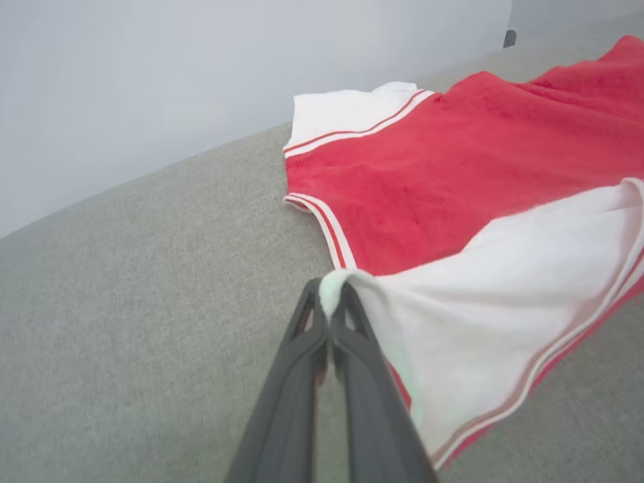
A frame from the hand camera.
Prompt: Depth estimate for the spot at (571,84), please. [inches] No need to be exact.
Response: In this image, the depth of the spot at (571,84) is roughly 12 inches.

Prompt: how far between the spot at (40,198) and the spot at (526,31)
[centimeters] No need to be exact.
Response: A string stretched from the spot at (40,198) to the spot at (526,31) would measure 98 centimeters.

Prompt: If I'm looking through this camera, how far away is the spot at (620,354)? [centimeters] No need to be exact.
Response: Looking through the camera, the spot at (620,354) is about 17 centimeters away.

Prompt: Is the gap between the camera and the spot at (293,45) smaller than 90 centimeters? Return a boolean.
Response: True

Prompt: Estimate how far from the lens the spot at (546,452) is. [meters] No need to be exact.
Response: Measured from the camera, the spot at (546,452) is 0.16 meters away.

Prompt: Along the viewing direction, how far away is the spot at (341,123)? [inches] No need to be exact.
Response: The estimated depth of the spot at (341,123) from the camera is 13 inches.

